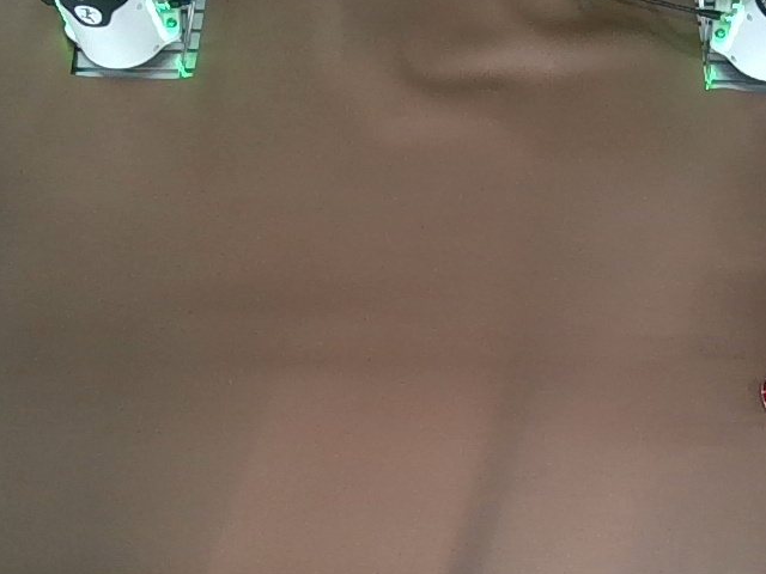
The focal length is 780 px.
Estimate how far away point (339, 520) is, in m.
1.030
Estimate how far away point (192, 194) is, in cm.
118.4
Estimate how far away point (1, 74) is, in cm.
125.5
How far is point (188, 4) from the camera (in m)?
1.293
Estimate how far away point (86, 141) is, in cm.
121.6
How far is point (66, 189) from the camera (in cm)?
118.6
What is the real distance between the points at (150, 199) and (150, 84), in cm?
20.9
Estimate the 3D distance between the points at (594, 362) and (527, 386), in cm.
10.2
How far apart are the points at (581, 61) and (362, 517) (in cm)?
78.7
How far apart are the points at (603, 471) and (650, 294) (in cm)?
27.2
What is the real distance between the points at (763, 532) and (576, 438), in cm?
26.8
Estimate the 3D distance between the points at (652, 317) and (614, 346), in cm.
7.4
